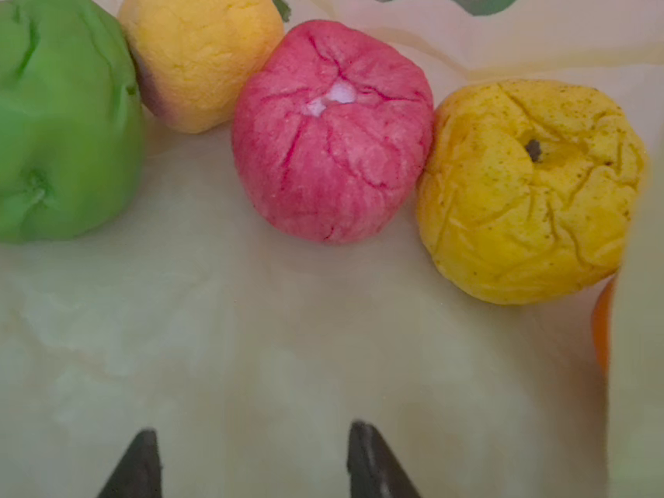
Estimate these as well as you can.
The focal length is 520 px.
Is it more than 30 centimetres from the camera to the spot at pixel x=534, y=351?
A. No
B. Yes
A

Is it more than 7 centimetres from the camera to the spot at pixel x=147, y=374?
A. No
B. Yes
B

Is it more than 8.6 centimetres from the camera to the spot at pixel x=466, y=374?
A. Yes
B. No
A

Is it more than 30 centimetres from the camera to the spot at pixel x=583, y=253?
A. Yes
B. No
B

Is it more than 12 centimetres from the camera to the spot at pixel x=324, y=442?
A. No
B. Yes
B

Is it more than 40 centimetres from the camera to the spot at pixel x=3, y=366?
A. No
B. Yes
A

